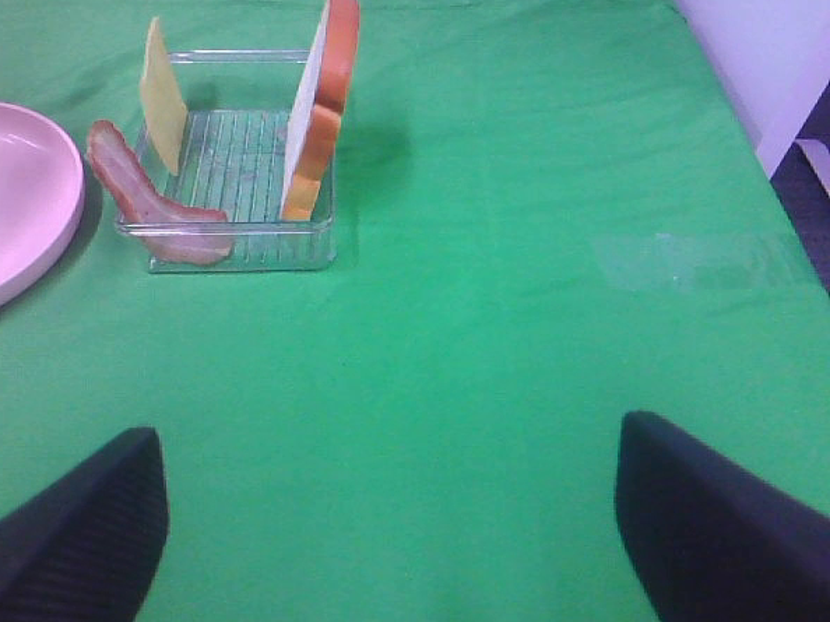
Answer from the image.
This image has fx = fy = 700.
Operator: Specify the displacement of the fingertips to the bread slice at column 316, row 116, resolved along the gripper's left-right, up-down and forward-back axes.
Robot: 3.3 centimeters to the left, 1.8 centimeters up and 32.6 centimeters forward to get there.
